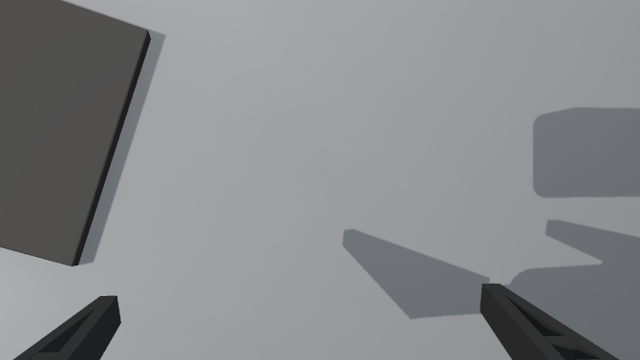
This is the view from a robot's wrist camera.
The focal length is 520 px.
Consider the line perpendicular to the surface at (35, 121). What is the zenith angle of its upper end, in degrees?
0 degrees
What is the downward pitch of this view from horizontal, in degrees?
77 degrees
